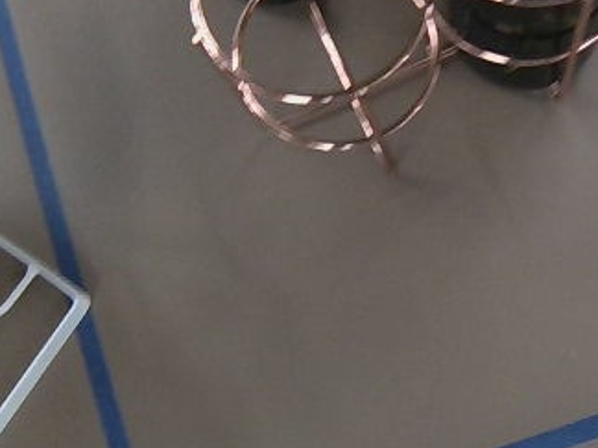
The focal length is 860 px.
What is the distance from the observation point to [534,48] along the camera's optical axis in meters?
0.352

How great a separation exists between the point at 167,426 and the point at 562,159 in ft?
0.712

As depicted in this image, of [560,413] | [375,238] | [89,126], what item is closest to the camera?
[560,413]

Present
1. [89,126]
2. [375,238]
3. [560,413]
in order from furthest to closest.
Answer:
1. [89,126]
2. [375,238]
3. [560,413]

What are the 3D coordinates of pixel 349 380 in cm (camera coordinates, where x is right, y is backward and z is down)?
(2.3, -38.4, 7.0)

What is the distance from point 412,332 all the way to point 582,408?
81 millimetres

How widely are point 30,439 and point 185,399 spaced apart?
0.073 m

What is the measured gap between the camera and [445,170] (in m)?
0.395

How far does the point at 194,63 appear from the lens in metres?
0.427

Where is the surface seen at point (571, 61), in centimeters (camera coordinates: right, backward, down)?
(11.8, -36.3, -7.1)

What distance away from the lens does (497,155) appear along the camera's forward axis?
39.2 centimetres

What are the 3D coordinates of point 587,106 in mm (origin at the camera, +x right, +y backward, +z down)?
(134, -389, -55)

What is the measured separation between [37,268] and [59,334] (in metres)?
0.033

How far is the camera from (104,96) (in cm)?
43.2

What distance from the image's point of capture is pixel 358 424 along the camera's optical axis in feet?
1.246

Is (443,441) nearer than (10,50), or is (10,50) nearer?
(443,441)

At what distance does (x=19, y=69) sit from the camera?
1.451ft

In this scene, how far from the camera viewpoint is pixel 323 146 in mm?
404

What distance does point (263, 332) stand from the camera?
0.395m

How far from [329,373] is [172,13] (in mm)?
194

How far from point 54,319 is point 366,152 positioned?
16.5 cm

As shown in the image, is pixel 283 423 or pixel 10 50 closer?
pixel 283 423

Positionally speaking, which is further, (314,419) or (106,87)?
(106,87)
